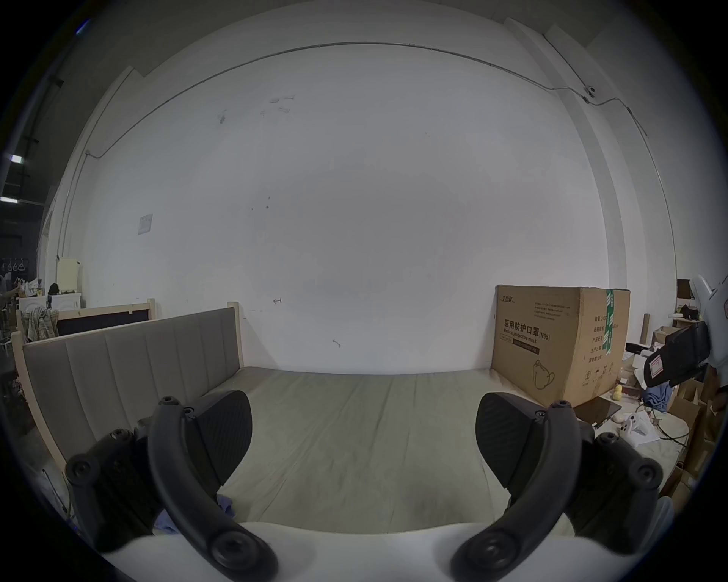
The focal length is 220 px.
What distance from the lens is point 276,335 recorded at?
114.3 centimetres

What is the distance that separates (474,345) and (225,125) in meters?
2.32

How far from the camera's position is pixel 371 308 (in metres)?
1.13

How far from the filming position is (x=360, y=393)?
888 millimetres

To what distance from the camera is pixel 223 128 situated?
109.0 centimetres

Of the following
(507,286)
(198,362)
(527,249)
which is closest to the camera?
(198,362)

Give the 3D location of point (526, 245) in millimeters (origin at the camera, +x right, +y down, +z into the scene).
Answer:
(1021, -292, 1092)

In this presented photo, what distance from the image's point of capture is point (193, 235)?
1.12 m

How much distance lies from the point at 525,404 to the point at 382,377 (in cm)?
108.9

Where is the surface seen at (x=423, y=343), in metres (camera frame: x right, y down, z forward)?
(0.322, 0.282, 1.130)

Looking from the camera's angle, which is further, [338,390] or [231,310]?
[231,310]

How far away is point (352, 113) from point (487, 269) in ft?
4.29

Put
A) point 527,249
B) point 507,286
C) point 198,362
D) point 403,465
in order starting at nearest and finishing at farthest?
point 403,465
point 198,362
point 507,286
point 527,249

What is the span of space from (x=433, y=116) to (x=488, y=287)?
117.6 cm

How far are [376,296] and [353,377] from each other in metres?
0.45

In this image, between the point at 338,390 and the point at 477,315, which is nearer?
the point at 338,390

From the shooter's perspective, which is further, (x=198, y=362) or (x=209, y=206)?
(x=209, y=206)

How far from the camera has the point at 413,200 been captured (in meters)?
1.10

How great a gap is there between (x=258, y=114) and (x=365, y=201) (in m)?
1.12

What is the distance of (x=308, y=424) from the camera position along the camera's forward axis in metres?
0.63

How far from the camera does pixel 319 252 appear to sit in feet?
3.69

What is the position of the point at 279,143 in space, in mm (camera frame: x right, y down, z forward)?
(-548, -957, 1103)

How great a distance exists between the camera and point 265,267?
1132 mm
